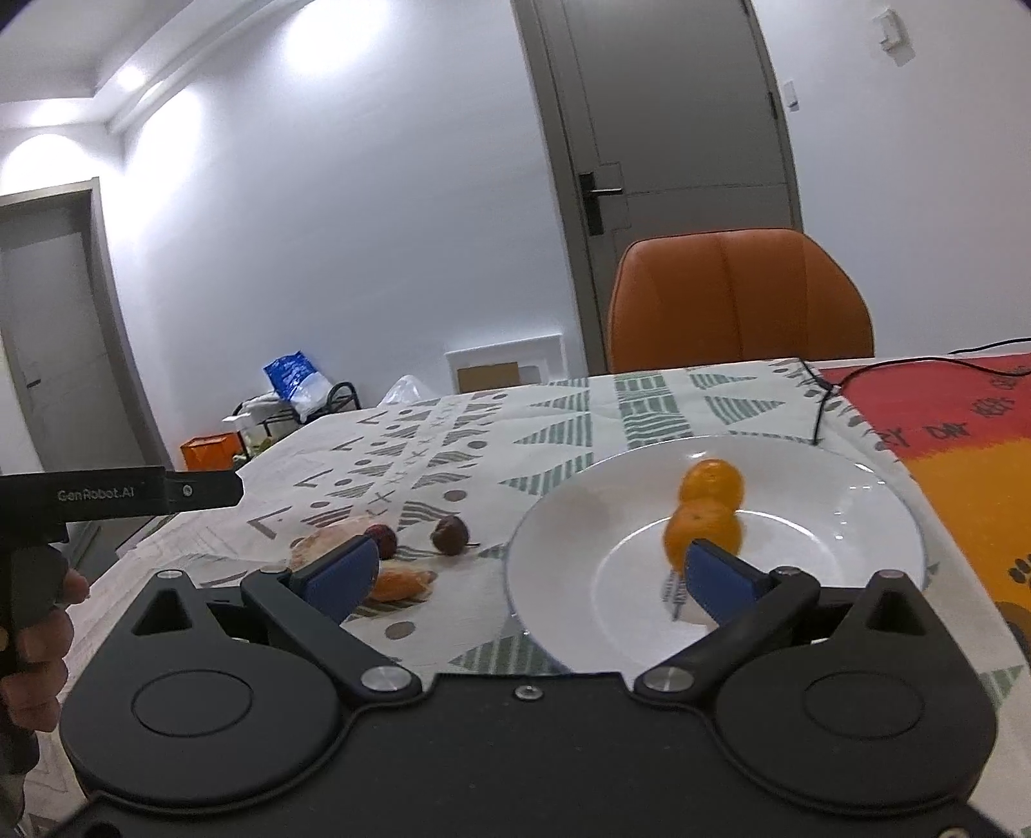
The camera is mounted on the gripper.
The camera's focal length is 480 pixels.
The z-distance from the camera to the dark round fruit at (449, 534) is 30.1 cm.
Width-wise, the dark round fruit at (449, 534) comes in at 2.6 cm.
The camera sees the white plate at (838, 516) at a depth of 22.2 cm.
